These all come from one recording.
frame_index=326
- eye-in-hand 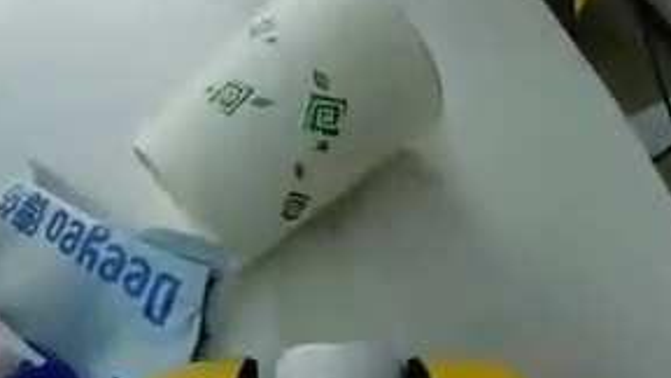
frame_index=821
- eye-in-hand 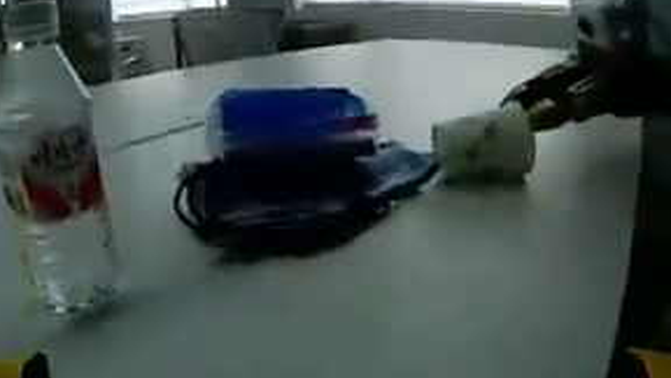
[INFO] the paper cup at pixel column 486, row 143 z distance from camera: 431 mm
